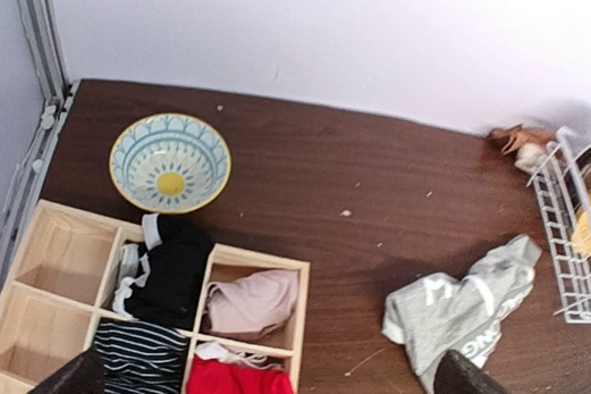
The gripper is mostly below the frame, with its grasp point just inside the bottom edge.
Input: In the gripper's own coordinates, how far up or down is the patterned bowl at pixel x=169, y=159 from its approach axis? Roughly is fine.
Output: Down: 3 inches
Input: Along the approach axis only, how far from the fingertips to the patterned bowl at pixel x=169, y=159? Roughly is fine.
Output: 13 inches
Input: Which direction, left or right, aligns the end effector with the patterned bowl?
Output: Left
